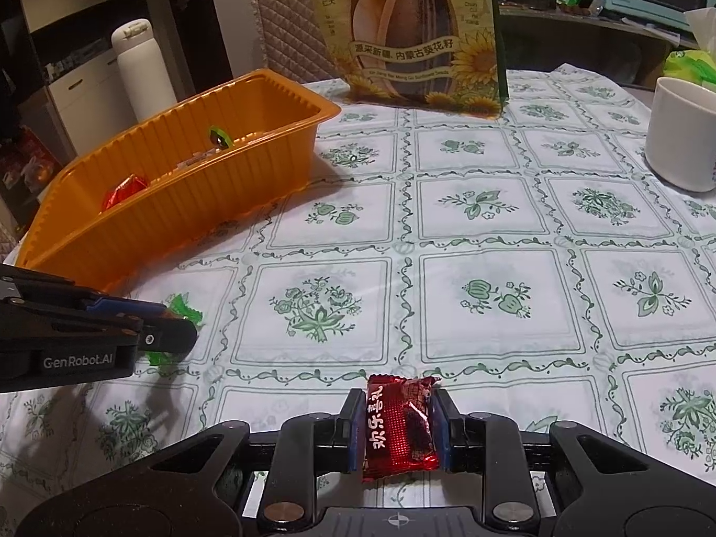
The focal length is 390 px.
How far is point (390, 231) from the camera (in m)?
0.253
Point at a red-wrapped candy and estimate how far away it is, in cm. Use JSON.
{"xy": [397, 426], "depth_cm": 13.9}
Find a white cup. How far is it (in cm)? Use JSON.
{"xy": [693, 126], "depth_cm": 22.0}
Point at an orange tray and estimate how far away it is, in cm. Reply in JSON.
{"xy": [272, 119], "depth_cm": 35.7}
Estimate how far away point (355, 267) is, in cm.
23.5
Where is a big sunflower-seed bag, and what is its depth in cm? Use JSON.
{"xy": [405, 15], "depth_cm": 30.2}
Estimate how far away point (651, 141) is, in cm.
27.6
